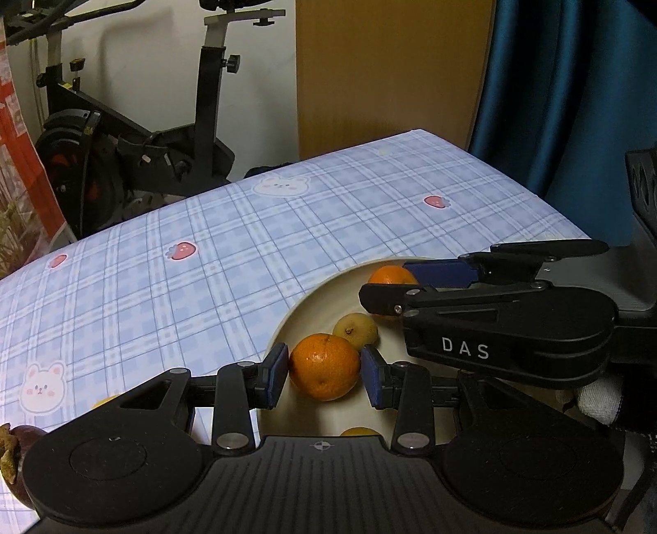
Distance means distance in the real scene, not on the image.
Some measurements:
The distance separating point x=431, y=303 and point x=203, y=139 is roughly 871 millimeters.
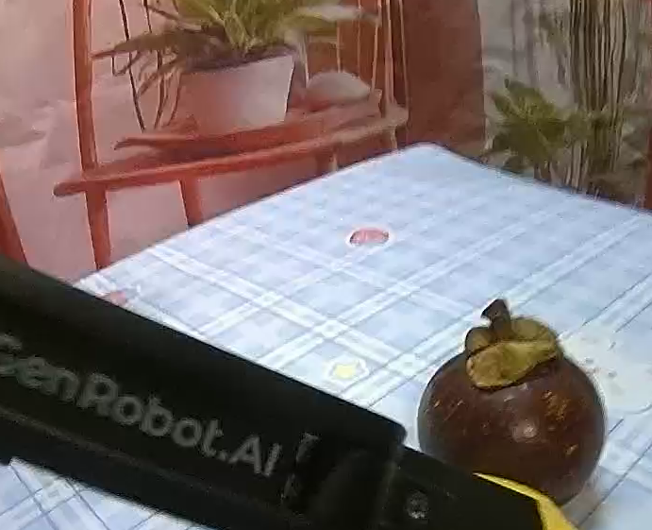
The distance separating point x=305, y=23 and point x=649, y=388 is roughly 721 millimeters.
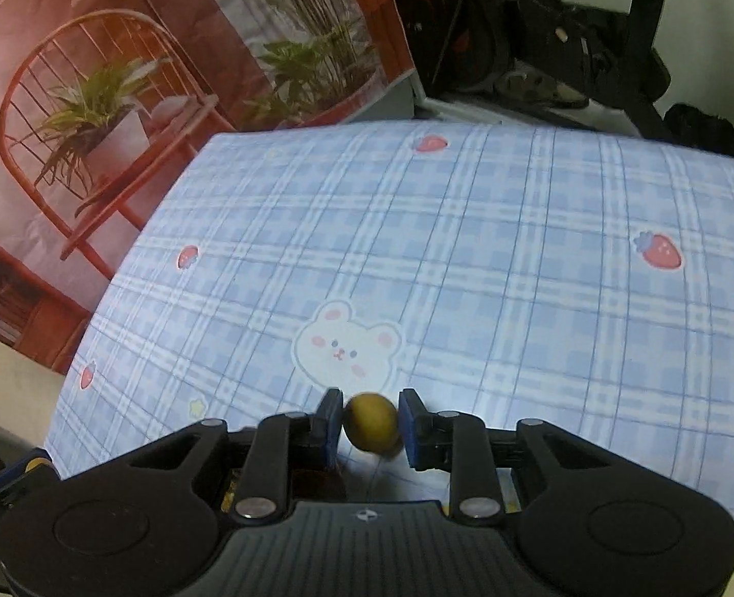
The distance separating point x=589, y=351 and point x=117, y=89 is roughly 791 millimeters.
